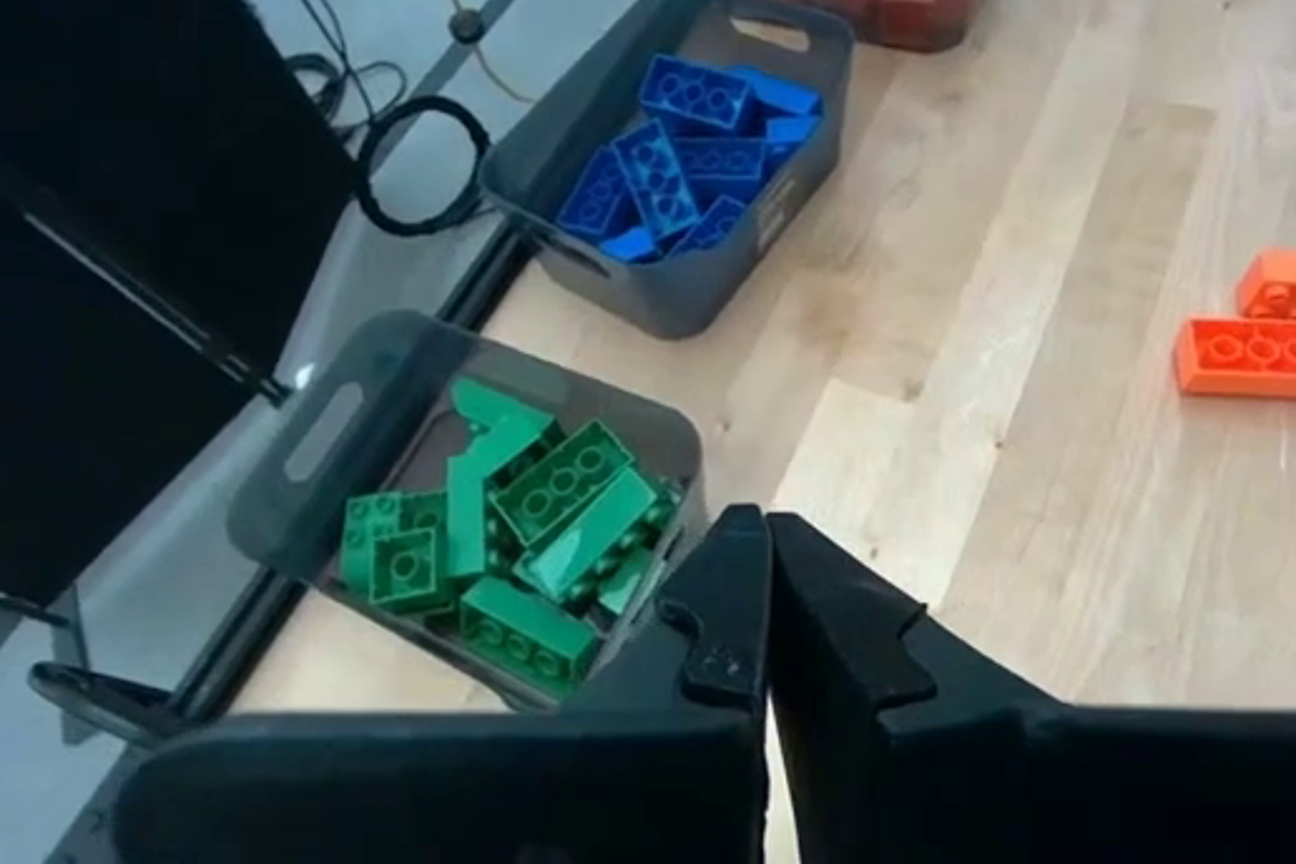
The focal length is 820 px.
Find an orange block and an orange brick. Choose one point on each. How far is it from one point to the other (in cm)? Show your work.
Orange block: pixel (1274, 360), depth ≈ 39.1 cm
Orange brick: pixel (1292, 277), depth ≈ 39.0 cm
Gap in the image plane ≈ 4.1 cm
Depth gap = 39.1 - 39.0 = 0.1 cm
Total distance = sqrt(gap in the image plane^2 + depth gap^2) = sqrt(4.1^2 + 0.1^2) = 4.1 cm
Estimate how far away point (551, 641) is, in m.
0.362
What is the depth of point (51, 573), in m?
1.420
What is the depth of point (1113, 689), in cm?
34.9
